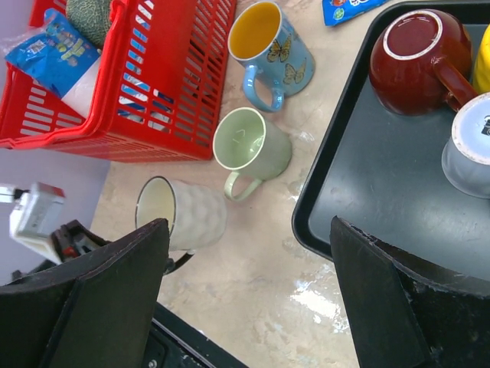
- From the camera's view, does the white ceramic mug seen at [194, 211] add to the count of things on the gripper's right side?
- no
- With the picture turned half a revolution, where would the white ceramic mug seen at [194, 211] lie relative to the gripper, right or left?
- right
